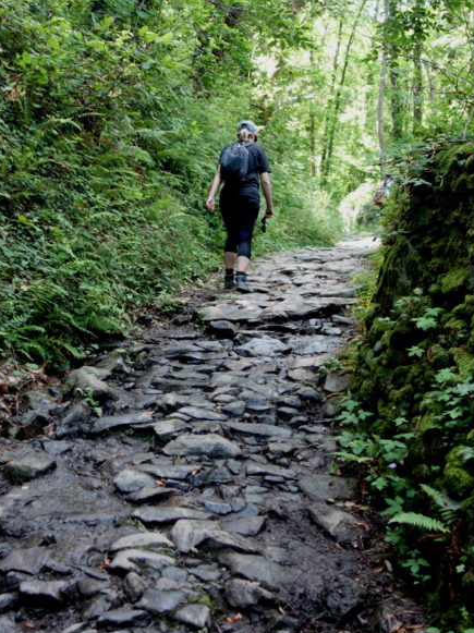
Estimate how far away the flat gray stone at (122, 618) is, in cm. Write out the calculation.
Edge pixels: (98, 617), (146, 617)
Real size ≈ 24.7 cm
Size in pixels = 146 − 98 = 48 px
Focal length ≈ 600 px
Distance from the camera = focal length × real size ÷ size in pixels = 600 × 24.7 ÷ 48 = 308.8 cm
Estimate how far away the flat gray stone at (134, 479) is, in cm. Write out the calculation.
Edge pixels: (115, 487), (151, 476)
Real size ≈ 28.1 cm
Size in pixels = √((151 − 115)² + (487 − 476)²) = 38 px
Distance from the camera = focal length × real size ÷ size in pixels = 600 × 28.1 ÷ 38 = 443.7 cm
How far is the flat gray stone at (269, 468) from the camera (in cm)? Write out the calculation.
Edge pixels: (245, 467), (293, 472)
Real size ≈ 37.5 cm
Size in pixels = √((293 − 245)² + (472 − 467)²) = 48 px
Distance from the camera = focal length × real size ÷ size in pixels = 600 × 37.5 ÷ 48 = 468.8 cm
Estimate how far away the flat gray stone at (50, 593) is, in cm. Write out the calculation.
Edge pixels: (17, 593), (76, 594)
Real size ≈ 32.2 cm
Size in pixels = √((76 − 17)² + (594 − 593)²) = 59 px
Distance from the camera = focal length × real size ÷ size in pixels = 600 × 32.2 ÷ 59 = 327.5 cm
